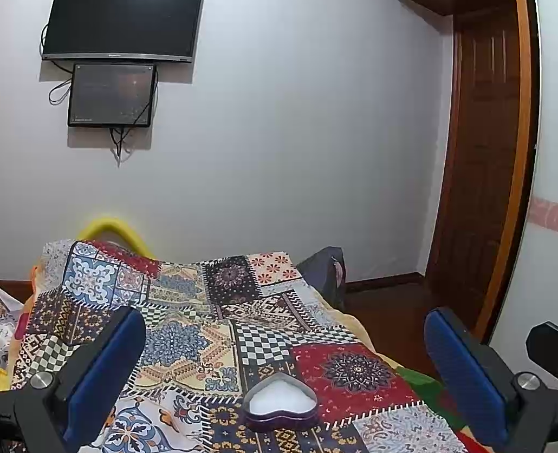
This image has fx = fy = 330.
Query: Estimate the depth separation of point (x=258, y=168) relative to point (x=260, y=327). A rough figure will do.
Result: roughly 1.0 meters
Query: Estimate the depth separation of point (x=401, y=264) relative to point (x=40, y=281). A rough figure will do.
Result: roughly 1.6 meters
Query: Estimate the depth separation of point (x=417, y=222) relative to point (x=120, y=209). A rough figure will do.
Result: roughly 0.8 meters
